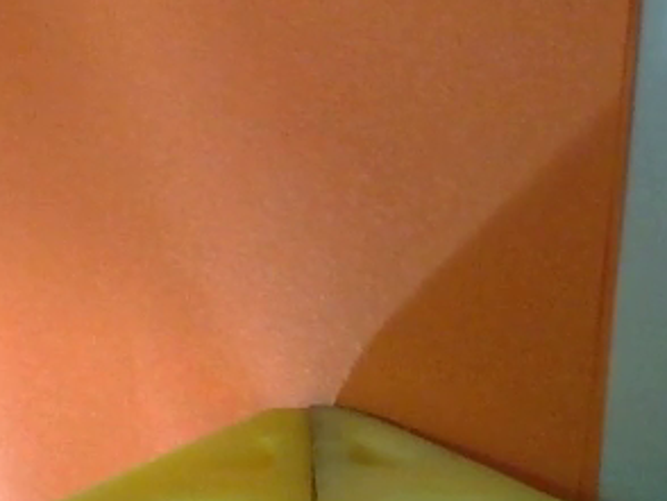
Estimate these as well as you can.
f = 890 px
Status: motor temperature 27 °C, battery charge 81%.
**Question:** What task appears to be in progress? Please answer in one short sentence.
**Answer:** The task is not clear, although the gripper appears to be positioned close to a flat surface with its fingers together.

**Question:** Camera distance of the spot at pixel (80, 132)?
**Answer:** 4.0 inches or so.

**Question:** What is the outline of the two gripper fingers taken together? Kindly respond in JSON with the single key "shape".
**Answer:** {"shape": "wide, low peak with sloping sides"}

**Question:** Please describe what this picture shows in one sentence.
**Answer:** The picture shows a close view of a plain orange surface with a shadow across its right side, a pale bluish-grey area along the right edge, and two yellow gripper fingers meeting at the bottom.

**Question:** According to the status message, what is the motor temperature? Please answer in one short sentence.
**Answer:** The motor temperature is 27 °C.

